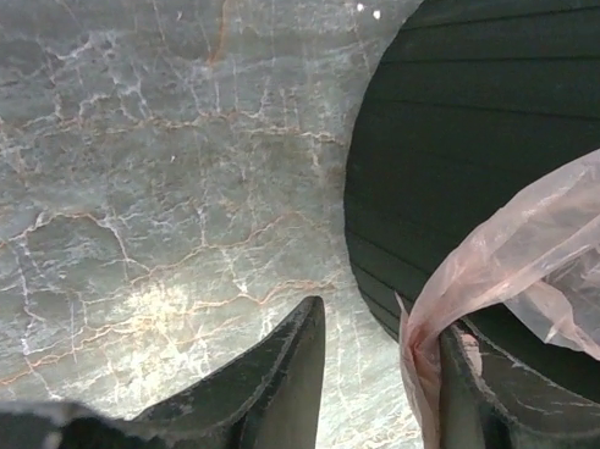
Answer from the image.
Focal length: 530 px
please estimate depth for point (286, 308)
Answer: Around 19.4 centimetres.
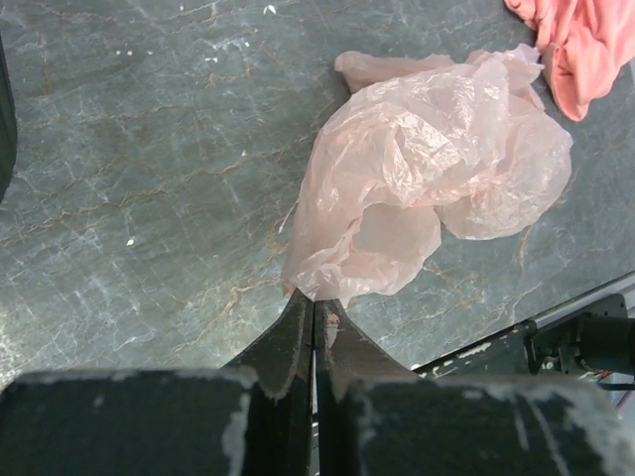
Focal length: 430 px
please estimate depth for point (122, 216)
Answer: Around 28.6 centimetres.
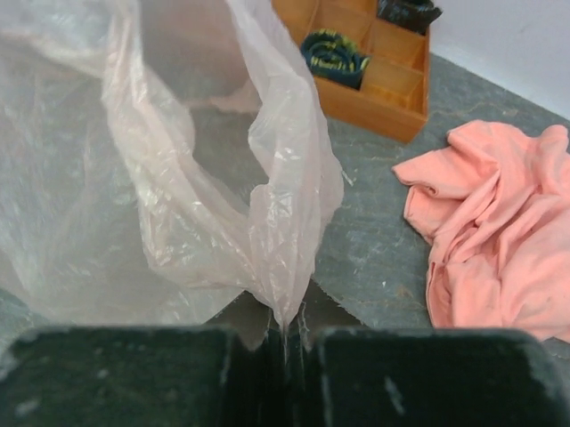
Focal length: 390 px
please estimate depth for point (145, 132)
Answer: Around 8.7 centimetres.
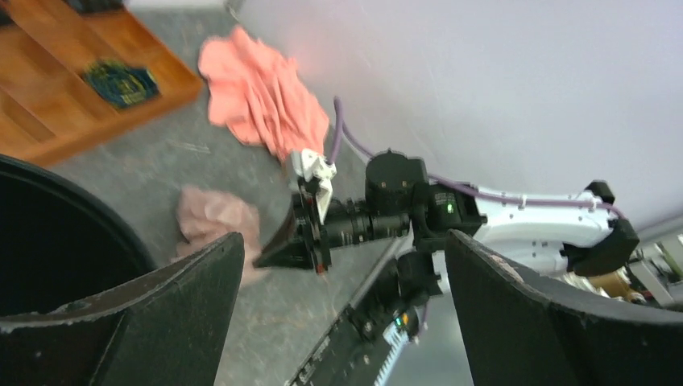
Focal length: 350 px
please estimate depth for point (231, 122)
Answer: Around 66.9 centimetres.
